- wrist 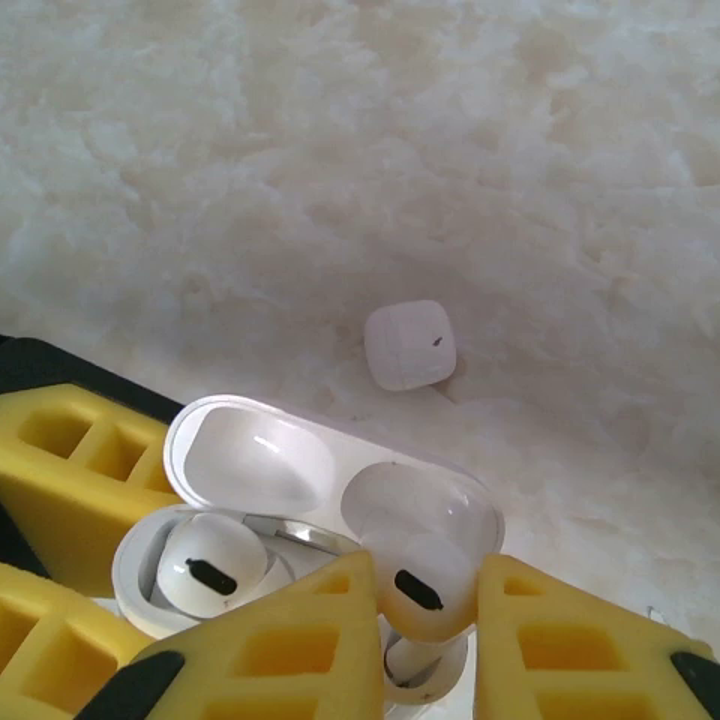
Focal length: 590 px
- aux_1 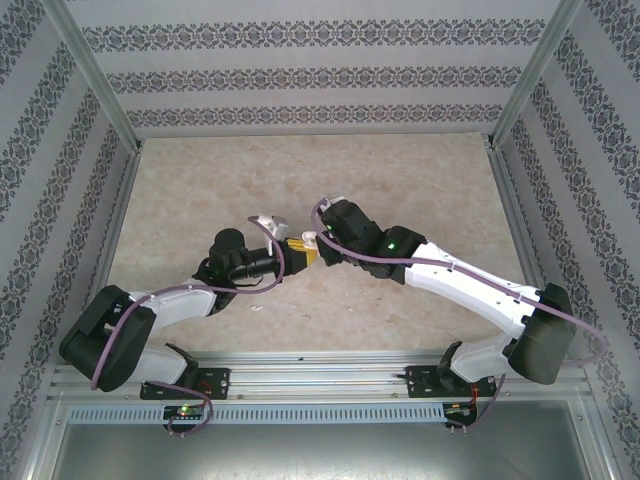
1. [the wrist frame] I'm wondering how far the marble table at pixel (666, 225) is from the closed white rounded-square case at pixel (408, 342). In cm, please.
15.9 centimeters
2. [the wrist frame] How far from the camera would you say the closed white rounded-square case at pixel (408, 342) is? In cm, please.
29.5 centimeters
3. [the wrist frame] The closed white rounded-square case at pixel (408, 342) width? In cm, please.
4.5 centimeters
